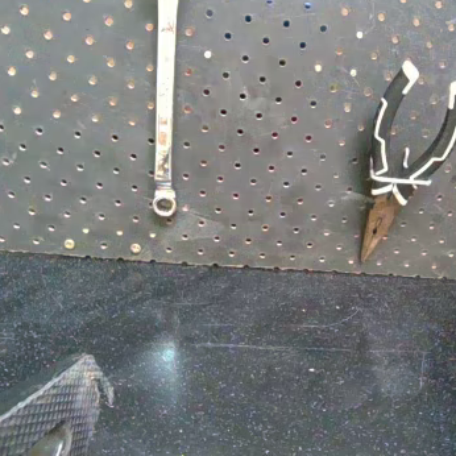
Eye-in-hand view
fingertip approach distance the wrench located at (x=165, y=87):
0.23 metres.
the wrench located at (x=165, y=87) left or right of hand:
Left.
